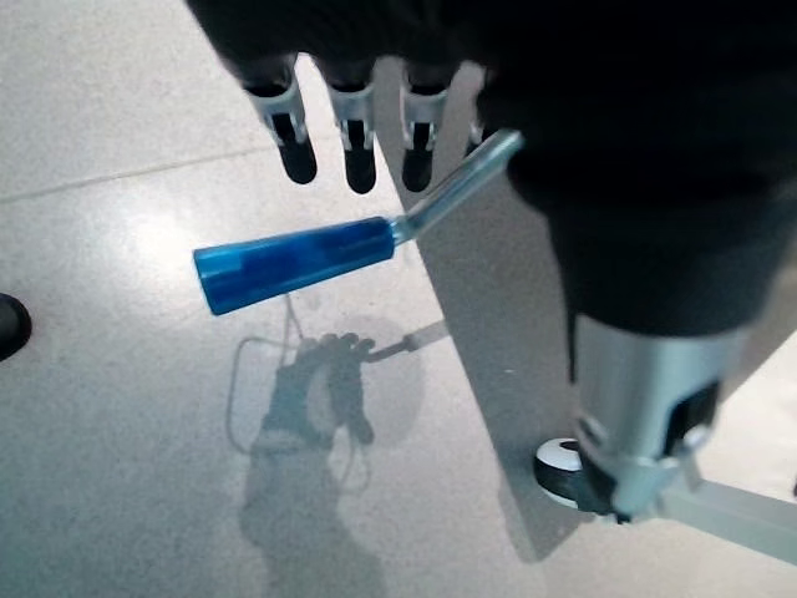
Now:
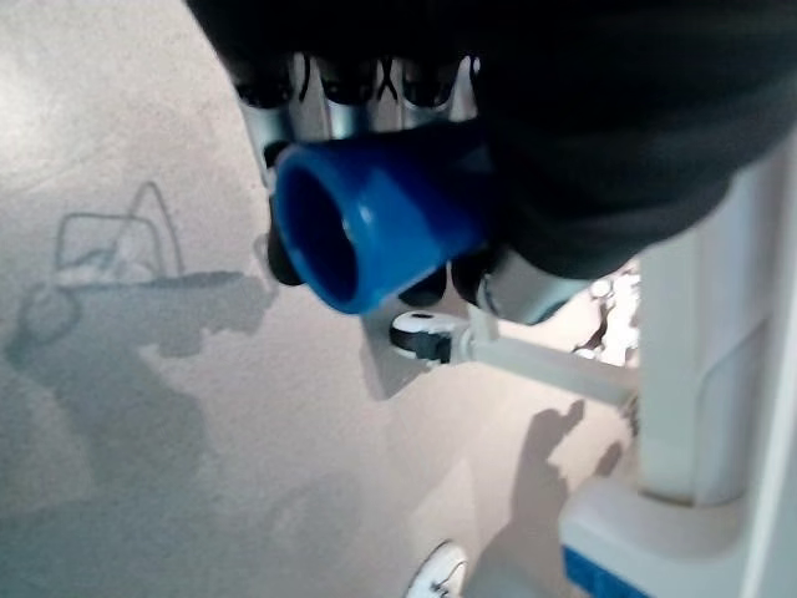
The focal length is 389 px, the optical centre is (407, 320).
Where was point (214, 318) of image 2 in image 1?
[335, 454]
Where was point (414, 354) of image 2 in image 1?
[573, 503]
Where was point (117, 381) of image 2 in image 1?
[234, 530]
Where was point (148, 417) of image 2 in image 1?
[261, 575]
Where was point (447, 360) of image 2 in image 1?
[627, 517]
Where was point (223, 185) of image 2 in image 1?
[349, 312]
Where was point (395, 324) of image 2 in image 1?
[540, 456]
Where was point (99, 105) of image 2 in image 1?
hidden
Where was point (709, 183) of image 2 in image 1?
on the gripper
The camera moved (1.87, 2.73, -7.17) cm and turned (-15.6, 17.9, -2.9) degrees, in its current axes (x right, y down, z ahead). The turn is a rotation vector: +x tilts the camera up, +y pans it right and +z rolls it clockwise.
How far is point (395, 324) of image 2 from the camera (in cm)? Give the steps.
Match in image 1: (540, 456)
Lens distortion: small
With the camera's turn undone = (540, 456) rotated by (15.6, -17.9, 2.9) degrees = (406, 343)
Parallax in y = 343 - 324 = 19 px
Pixels from centre = 343 - 320 = 23 px
Depth = (focal length × move down - pixels from centre × move ahead) / parallax = (389 × 2.73 - 23 × (-7.17)) / 19 = (1061.97 - (-164.91)) / 19 = 1226.88 / 19 = 64.6 cm
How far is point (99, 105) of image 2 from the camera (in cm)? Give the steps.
Match in image 1: hidden, so can't triangulate
Depth ≈ 40.2 cm
